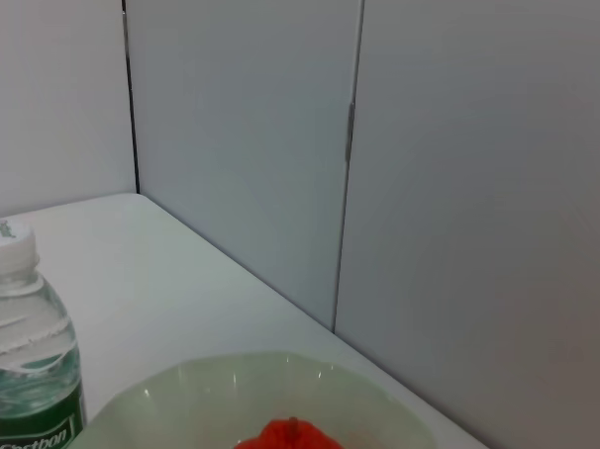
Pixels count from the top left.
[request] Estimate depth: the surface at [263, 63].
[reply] 53.0 cm
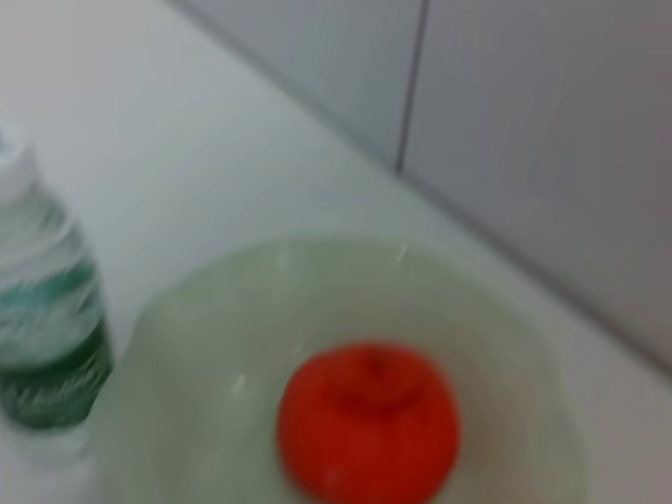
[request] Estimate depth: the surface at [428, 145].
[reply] 55.0 cm
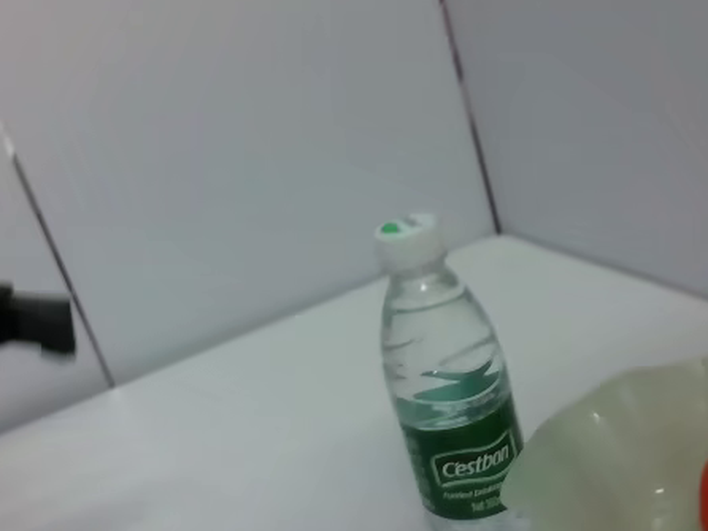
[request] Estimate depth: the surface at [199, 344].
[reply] 89.1 cm
